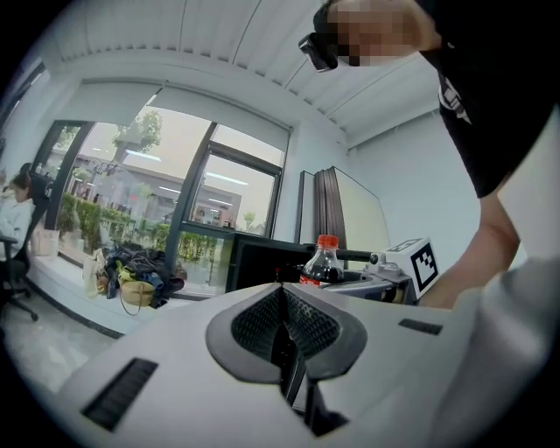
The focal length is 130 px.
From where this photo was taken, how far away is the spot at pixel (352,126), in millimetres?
1643
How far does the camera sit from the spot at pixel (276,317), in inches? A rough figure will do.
3
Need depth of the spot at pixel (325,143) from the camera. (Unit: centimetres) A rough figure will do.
163
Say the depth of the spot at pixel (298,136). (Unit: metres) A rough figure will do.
1.42
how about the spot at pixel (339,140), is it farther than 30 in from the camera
Yes
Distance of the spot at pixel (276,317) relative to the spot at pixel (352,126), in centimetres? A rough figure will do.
247
